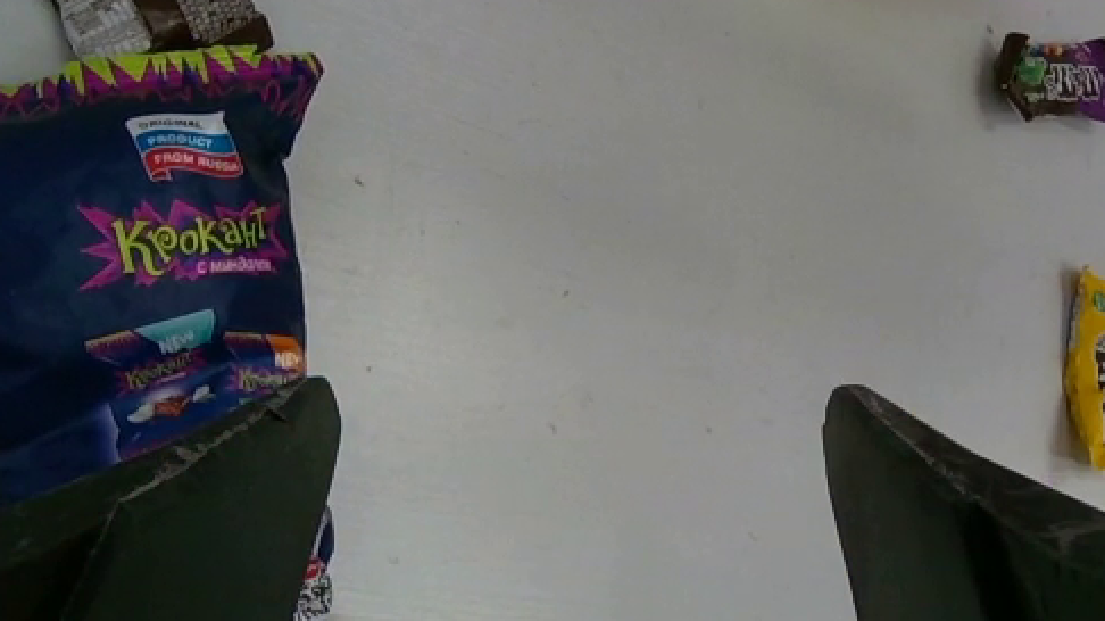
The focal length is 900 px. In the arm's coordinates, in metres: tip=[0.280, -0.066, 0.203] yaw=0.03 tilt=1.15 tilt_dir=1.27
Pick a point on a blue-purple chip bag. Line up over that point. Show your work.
Blue-purple chip bag: pixel (96, 212)
Going straight down, the gripper lands at: (270, 423)
Gap right in the image ≈ -0.063 m
Gap up in the image ≈ 0.051 m
Image right, in the arm's axes = (cos(yaw), sin(yaw)) = (cos(0.03), sin(0.03)) = (1.000, 0.030)
Image up, in the arm's axes = (-sin(yaw), cos(yaw)) = (-0.030, 1.000)
Move = gap right · image right + gap up · image up = -0.063 · (1.000, 0.030) + 0.051 · (-0.030, 1.000) = (-0.065, 0.049) m
Target = tip + move = (0.280, -0.066) + (-0.065, 0.049) = (0.215, -0.017) m
Distance to move = √((-0.065)² + 0.049²) = 0.081 m
Lined up already (within 0.02 m)? 0.081 ≥ 0.02, so no
